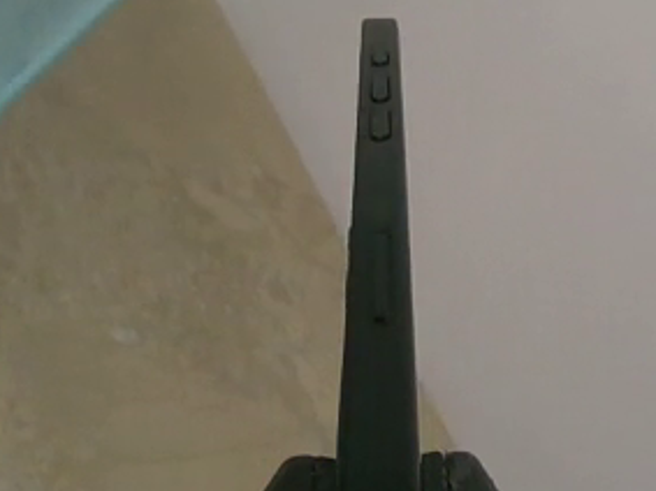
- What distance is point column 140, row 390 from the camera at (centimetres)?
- 43.8 cm.
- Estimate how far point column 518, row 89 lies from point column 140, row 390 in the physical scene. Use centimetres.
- 25.4 cm.
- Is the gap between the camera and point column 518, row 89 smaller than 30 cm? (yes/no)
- No.
